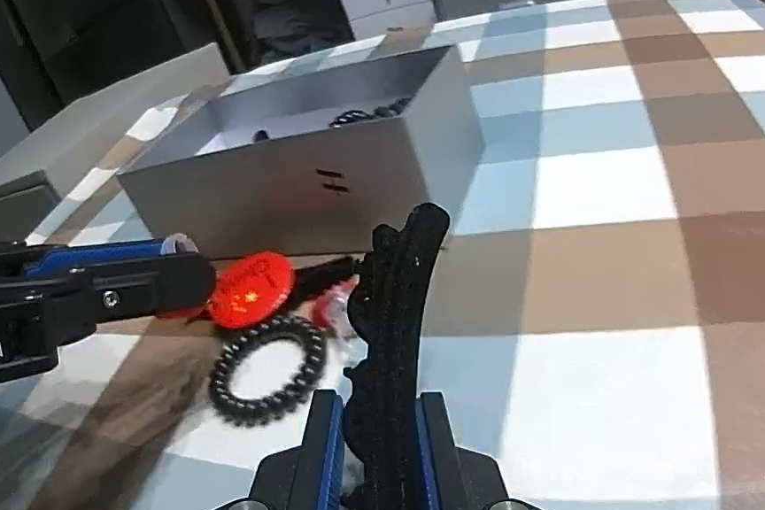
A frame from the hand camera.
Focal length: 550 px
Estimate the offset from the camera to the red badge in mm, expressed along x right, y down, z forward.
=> [-56, 10, 236]
